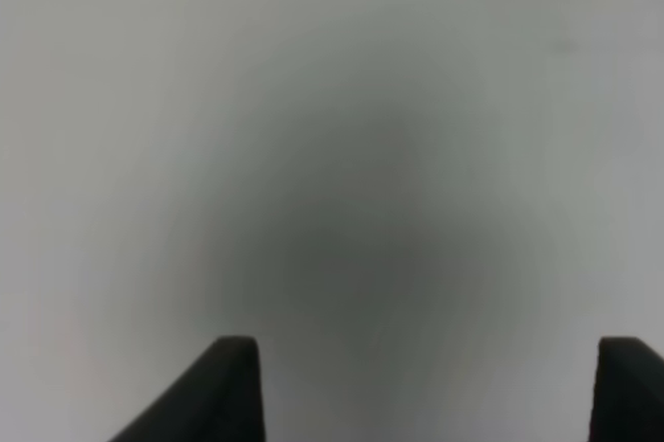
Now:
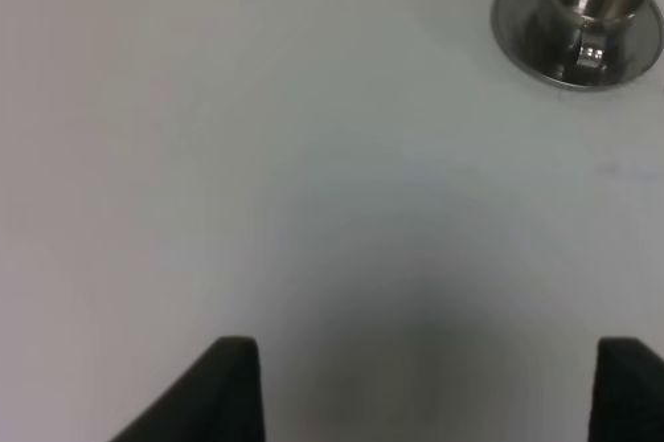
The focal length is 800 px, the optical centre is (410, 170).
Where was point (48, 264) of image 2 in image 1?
out of view
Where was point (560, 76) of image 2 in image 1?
out of view
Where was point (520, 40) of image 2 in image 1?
out of view
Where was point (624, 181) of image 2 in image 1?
[580, 61]
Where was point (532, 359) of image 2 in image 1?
[487, 272]
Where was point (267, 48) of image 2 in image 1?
out of view
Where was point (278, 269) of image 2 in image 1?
[200, 197]
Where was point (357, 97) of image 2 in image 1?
out of view
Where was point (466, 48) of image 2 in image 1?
out of view
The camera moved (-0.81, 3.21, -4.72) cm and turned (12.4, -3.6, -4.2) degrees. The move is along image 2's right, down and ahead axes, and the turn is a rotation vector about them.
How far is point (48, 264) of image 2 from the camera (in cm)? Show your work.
Match in image 1: out of view, so can't triangulate
Depth: about 37.6 cm
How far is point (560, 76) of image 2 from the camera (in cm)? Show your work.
Match in image 1: out of view, so can't triangulate
Depth: about 45.7 cm
